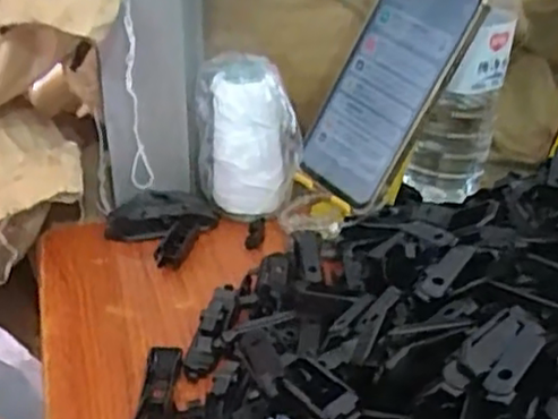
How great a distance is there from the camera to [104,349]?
0.458 m

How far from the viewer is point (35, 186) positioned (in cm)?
54.2

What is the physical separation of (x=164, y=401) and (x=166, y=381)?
0.016 m

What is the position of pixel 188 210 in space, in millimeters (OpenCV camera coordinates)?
(-66, 1, 570)

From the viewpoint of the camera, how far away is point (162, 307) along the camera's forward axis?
19.49 inches

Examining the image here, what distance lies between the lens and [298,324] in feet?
1.494

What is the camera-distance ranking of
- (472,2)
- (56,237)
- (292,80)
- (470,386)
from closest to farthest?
1. (470,386)
2. (472,2)
3. (56,237)
4. (292,80)

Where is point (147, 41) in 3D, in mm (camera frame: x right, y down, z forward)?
(-91, -116, 555)

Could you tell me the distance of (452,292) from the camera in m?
0.372

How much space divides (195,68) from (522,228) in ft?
0.936

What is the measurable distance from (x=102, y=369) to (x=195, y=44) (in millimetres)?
243

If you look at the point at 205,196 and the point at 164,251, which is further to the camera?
the point at 205,196

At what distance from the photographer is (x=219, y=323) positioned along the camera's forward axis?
1.518 feet

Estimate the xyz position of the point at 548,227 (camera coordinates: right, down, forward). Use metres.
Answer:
(0.134, 0.009, 0.372)

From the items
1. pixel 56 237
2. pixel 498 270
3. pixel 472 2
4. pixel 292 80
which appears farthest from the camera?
pixel 292 80

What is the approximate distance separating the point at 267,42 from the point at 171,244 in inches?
7.60

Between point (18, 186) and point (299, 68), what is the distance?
242 millimetres

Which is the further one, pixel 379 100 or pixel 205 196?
pixel 205 196

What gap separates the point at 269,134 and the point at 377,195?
0.093 metres

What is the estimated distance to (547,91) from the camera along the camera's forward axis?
2.647ft

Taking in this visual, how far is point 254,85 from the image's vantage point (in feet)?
1.799

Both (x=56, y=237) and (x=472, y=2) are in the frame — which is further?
(x=56, y=237)

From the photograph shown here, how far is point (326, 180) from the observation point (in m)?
0.563
